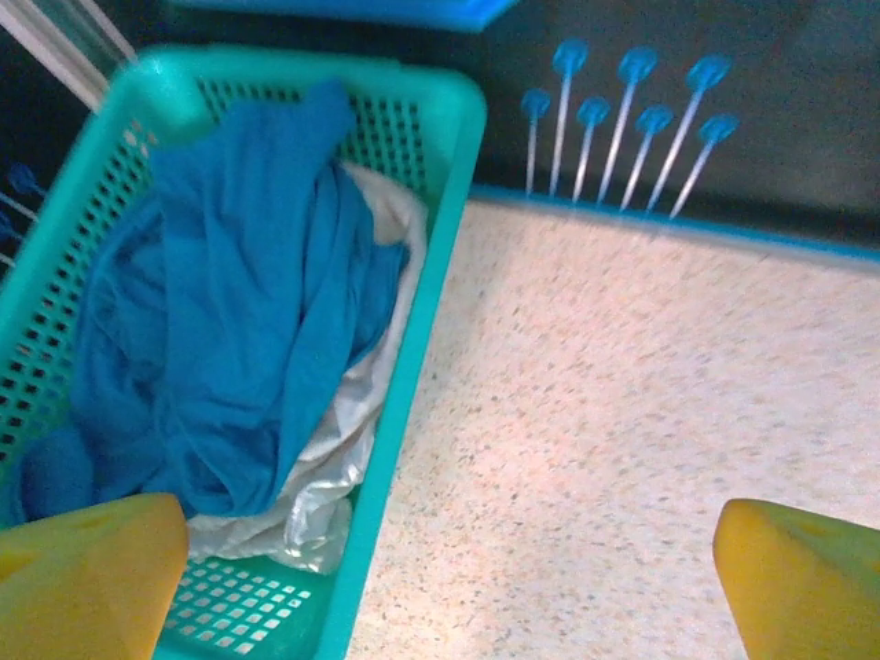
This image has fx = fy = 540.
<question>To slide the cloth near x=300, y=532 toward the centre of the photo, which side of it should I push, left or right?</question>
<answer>Left.</answer>
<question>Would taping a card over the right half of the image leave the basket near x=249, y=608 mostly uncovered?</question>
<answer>Yes.</answer>
